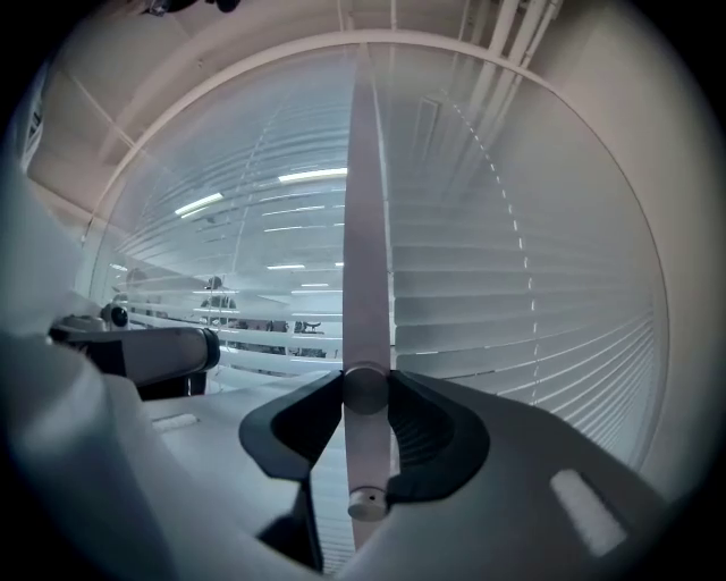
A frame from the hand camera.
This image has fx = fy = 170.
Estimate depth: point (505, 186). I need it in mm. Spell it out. One hundred sixty-nine millimetres
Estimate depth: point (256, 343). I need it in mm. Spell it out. One hundred fifty-six millimetres
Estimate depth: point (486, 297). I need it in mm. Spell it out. One hundred forty-nine millimetres
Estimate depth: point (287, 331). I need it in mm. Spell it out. One hundred fifty-six millimetres
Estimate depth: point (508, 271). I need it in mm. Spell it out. One hundred fifty-two millimetres
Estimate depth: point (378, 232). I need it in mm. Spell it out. One hundred seventeen millimetres
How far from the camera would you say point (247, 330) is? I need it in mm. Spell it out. One hundred fifty-seven millimetres
